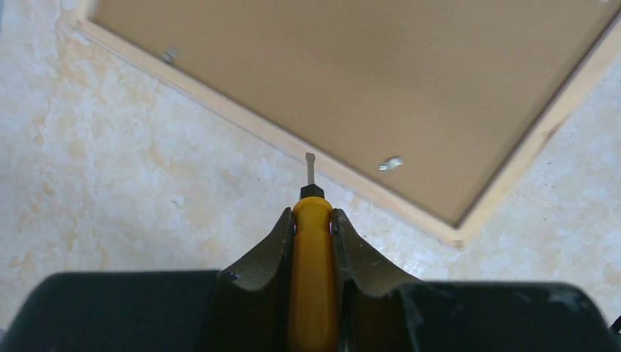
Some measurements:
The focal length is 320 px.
How far back from the lens is the point at (495, 125)?
Approximately 26.8 centimeters.
Which is the more distant of the point at (514, 26) and the point at (22, 218)?
the point at (22, 218)
Find the distance between the point at (364, 141) and the camera.
I'd say 29.3 centimeters.
Camera-to-point at (448, 76) range?
26.5 centimeters, roughly.
At what distance from the camera does the point at (25, 201) appear?
The depth is 39.8 centimeters.
Tell me the distance between the camera and the point at (352, 92).
Depth: 28.3 centimeters.
Find the distance between the point at (448, 76) and the point at (514, 26).
Somewhere around 5.9 centimeters.
